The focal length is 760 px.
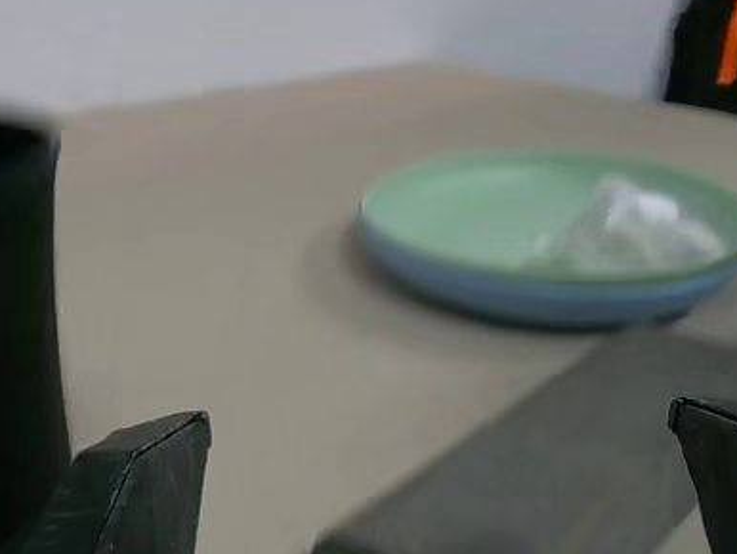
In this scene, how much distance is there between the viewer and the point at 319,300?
33.4 cm

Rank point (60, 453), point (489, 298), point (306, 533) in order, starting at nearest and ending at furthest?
1. point (60, 453)
2. point (306, 533)
3. point (489, 298)

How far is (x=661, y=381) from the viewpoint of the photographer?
24.3 cm

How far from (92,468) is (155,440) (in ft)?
0.03

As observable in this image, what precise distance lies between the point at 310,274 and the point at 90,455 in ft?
0.93

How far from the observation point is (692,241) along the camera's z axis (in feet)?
1.18

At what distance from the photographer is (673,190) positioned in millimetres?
415

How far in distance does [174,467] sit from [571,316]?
0.836 feet

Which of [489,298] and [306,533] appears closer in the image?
[306,533]

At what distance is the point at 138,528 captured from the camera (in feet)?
0.24

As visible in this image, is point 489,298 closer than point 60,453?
No

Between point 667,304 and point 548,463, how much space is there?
155mm

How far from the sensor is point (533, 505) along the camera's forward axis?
0.594 feet

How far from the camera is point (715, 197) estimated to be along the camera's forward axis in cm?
39.2

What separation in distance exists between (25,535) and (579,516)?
0.15 meters

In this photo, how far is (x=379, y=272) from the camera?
1.194 feet

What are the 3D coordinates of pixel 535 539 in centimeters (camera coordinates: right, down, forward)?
(3.9, 6.2, 17.2)

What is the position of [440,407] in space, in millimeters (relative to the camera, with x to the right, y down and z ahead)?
(25, 46, 258)

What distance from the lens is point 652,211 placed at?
357mm

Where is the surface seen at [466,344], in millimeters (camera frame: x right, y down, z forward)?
(40, 28, 301)

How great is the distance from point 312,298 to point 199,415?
23.4 cm

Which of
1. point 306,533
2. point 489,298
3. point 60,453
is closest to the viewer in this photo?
point 60,453
